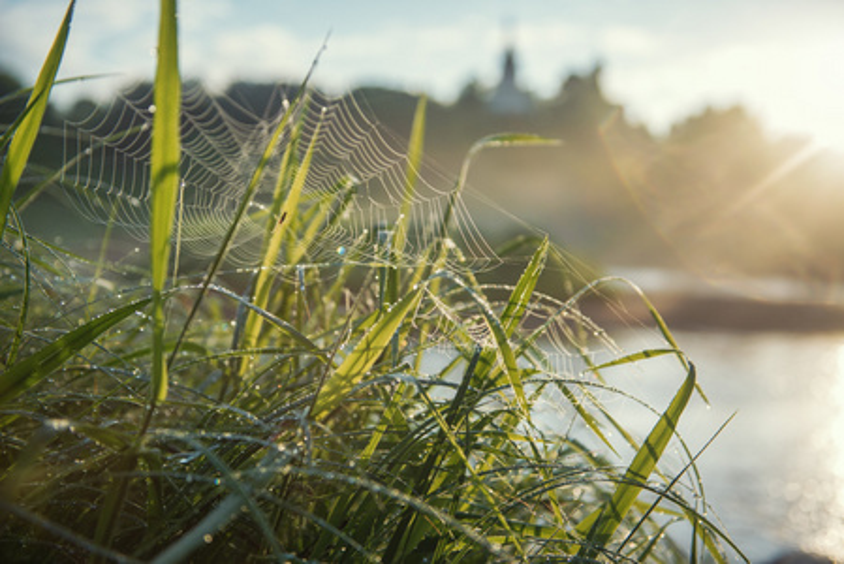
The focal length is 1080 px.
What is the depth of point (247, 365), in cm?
87.4
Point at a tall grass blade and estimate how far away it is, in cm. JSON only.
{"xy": [241, 207], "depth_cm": 70.7}
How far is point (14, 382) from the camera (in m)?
0.729
